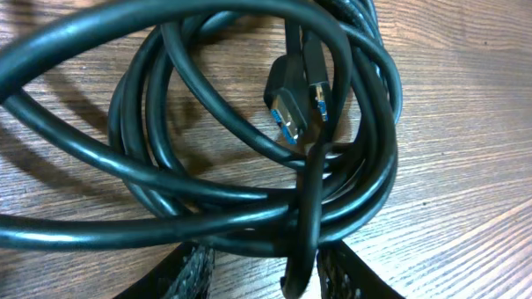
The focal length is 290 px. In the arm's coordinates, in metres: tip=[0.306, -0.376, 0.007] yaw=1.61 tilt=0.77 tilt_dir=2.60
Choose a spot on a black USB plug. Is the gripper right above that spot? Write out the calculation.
Black USB plug: at (285, 95)
Spot straight below the gripper: (266, 242)
Offset right in the picture ≈ 0.002 m
Offset up in the picture ≈ 0.049 m
Picture right, in the arm's axes = (cos(yaw), sin(yaw)) = (cos(1.61), sin(1.61)) = (-0.039, 0.999)
Picture up, in the arm's axes = (-sin(yaw), cos(yaw)) = (-0.999, -0.039)
Move = offset right × picture right + offset up × picture up = 0.002 × (-0.039, 0.999) + 0.049 × (-0.999, -0.039) = (-0.049, 0.000) m
New position = tip + move = (0.306, -0.376) + (-0.049, 0.000) = (0.257, -0.376) m
Distance to move = √((-0.049)² + 0.000²) = 0.049 m
Lined up (within 0.02 m)? 0.049 ≥ 0.02, so no
